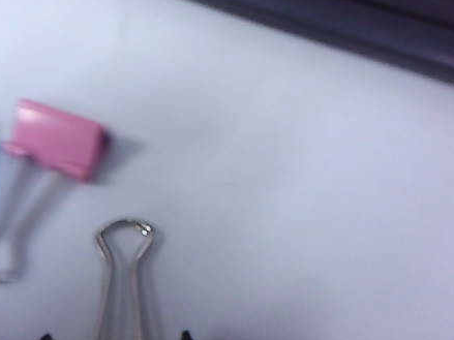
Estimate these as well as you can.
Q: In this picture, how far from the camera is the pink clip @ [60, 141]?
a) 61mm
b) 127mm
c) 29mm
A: b
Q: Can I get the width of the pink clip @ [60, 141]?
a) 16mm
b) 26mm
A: a
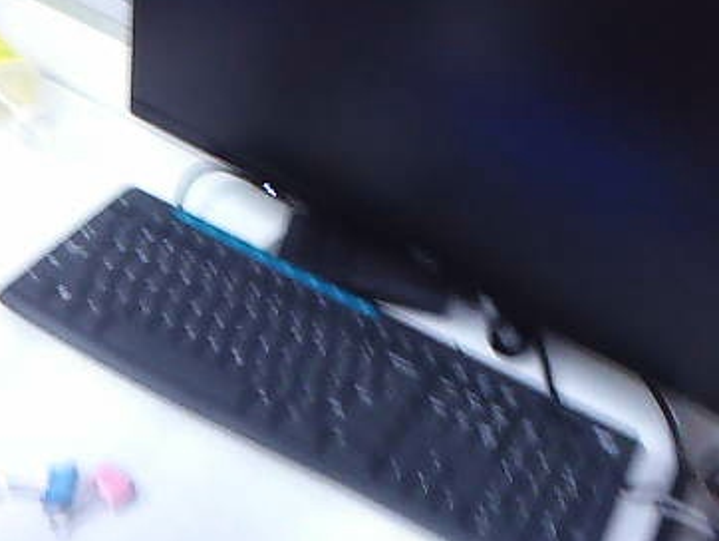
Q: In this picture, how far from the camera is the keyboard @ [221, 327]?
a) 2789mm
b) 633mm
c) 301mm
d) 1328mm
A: b
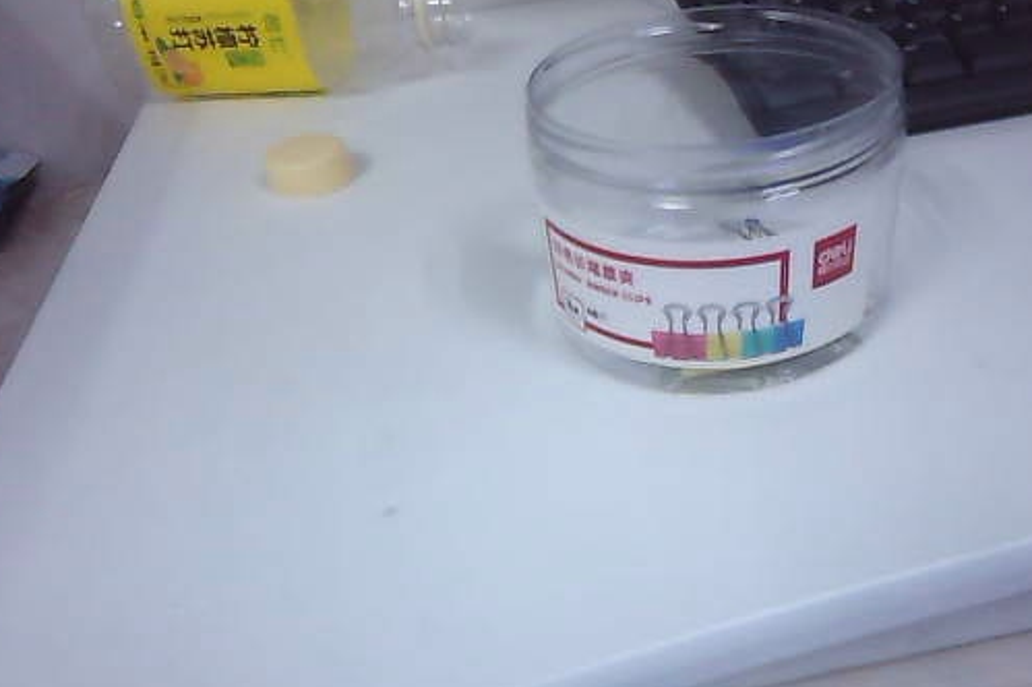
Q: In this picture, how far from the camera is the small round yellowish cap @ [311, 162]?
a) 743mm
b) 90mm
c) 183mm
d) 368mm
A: d
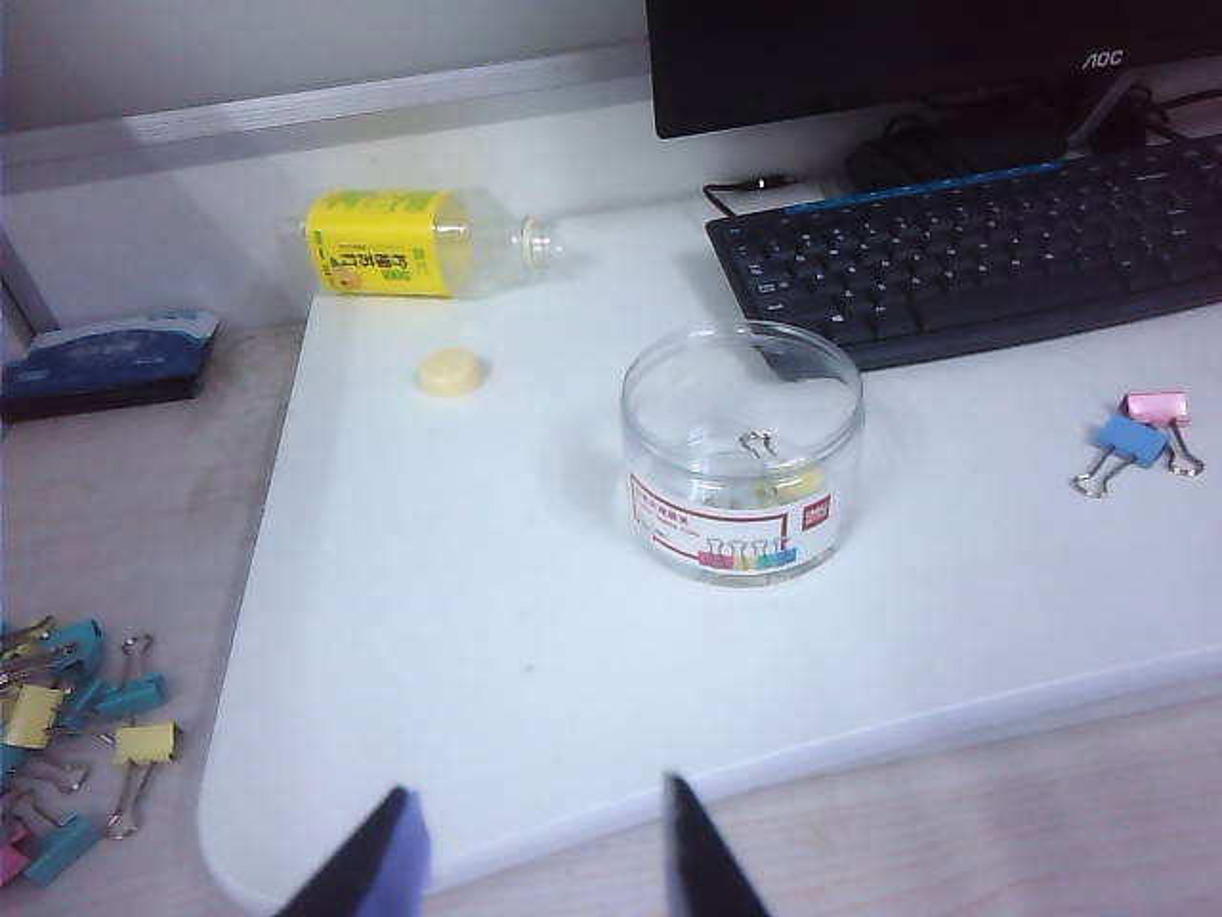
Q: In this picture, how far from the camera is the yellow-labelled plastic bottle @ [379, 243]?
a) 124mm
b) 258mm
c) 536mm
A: c
